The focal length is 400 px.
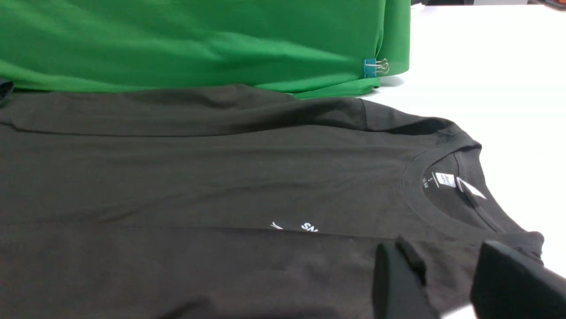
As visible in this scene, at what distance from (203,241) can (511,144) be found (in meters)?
0.410

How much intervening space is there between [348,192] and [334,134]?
0.455ft

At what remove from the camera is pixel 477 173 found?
46.3 centimetres

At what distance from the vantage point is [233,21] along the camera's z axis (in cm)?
63.6

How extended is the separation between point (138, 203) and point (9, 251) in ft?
0.385

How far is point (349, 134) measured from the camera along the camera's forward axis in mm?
548

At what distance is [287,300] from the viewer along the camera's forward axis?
0.312 metres

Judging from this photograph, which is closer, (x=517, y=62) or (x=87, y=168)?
(x=87, y=168)

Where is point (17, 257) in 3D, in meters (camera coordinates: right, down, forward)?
(-0.238, 0.079, 0.350)

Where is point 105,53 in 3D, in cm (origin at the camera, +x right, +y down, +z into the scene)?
(-30.5, -18.6, 66.1)

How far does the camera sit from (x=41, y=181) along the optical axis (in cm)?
46.2

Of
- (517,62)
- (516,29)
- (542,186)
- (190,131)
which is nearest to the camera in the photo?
(542,186)

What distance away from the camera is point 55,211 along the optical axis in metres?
0.413

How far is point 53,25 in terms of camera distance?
0.640 meters

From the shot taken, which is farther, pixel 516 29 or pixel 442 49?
pixel 516 29

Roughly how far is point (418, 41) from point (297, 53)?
0.405 meters

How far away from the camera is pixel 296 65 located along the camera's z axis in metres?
0.666

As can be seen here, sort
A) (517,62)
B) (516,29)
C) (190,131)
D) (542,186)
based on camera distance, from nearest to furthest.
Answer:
(542,186) < (190,131) < (517,62) < (516,29)

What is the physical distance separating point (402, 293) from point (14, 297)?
0.340 meters

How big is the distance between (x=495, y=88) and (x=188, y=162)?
0.528m

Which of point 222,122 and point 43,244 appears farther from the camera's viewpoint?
point 222,122

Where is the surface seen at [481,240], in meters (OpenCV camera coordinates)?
(0.174, 0.067, 0.368)

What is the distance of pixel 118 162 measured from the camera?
0.495 metres
